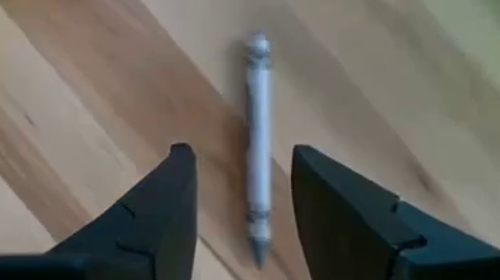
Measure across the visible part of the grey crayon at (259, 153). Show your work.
Actual size ≈ 9.1 cm
Edges: (259, 32), (259, 265)
Size in the image = 265 − 32 = 233 px
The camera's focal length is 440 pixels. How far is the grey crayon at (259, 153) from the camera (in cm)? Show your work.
Distance from the camera = focal length × actual size / size in the image = 440 × 9.1 / 233 = 17.2 cm
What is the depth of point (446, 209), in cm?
17.5
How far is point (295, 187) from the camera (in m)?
0.099
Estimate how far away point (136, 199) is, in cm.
7.4
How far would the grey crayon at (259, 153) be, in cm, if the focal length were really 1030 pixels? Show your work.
Distance from the camera = focal length × actual size / size in the image = 1030 × 9.1 / 233 = 40.2 cm
